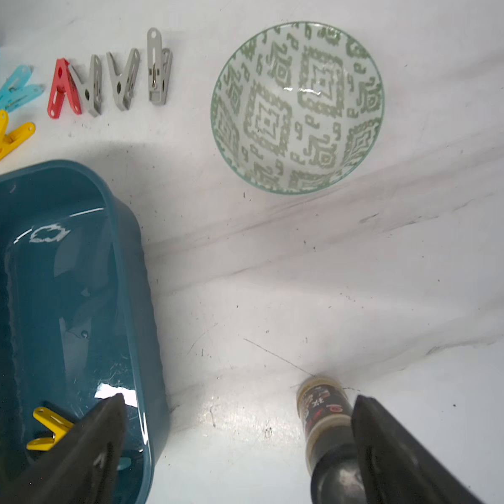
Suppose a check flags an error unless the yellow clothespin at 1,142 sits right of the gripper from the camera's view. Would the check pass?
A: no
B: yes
A

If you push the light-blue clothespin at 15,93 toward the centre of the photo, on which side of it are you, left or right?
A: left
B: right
A

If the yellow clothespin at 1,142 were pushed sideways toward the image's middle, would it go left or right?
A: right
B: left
A

